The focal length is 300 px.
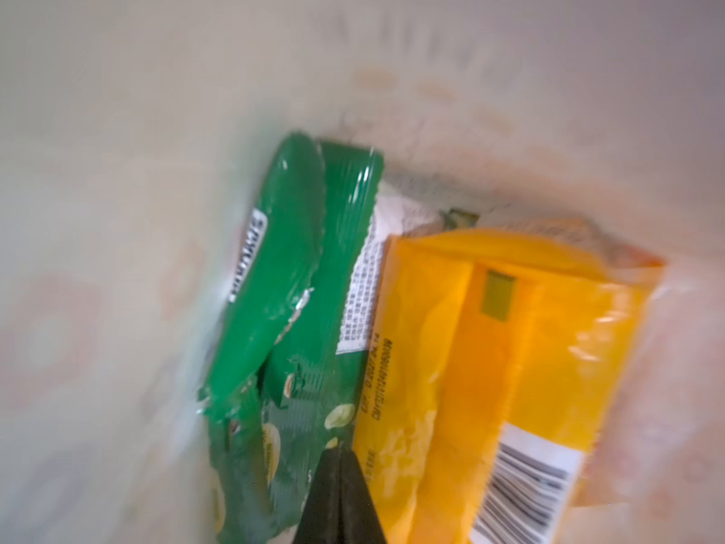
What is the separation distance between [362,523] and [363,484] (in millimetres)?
13

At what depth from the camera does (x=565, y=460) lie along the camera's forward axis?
112 millimetres

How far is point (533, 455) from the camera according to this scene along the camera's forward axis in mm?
113

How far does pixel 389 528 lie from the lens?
0.411ft

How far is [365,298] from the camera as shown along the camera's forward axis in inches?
5.02

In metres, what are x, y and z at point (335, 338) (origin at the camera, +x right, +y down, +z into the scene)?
(-0.012, 0.025, 0.121)

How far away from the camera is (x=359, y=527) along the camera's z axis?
60 millimetres

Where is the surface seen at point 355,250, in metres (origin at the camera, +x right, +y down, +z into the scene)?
(-0.003, -0.007, 0.115)

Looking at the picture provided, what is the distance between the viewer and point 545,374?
110mm

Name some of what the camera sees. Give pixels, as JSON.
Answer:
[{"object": "yellow-orange packet", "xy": [501, 353]}, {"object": "glossy green packet", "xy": [285, 283]}]

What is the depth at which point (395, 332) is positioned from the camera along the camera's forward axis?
0.409ft

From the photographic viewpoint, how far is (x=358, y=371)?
13.2cm
